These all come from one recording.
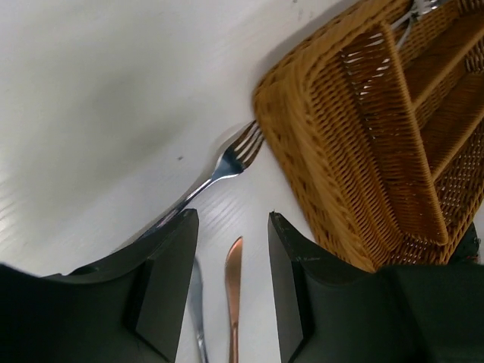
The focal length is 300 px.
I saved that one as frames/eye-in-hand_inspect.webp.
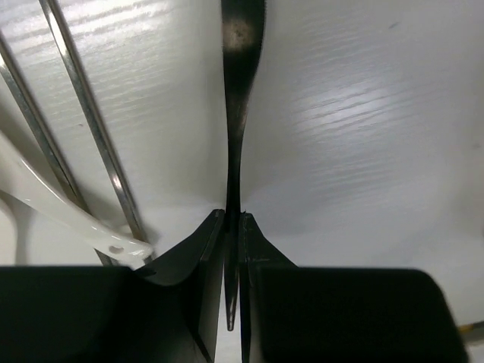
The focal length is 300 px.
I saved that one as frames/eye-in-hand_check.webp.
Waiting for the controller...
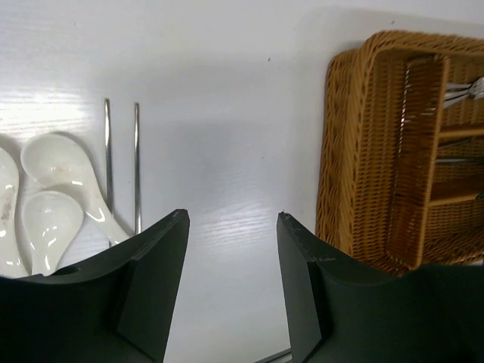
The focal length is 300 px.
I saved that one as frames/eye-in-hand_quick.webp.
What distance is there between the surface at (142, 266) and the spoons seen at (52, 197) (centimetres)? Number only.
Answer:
18.5
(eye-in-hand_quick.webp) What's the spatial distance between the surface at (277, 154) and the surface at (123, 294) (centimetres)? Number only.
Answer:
26.8
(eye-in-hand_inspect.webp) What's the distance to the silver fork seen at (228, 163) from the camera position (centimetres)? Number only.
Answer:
23.3
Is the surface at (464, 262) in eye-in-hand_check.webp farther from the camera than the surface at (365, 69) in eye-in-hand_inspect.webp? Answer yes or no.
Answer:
no
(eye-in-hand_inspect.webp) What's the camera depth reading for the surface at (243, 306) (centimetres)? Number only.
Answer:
25.7
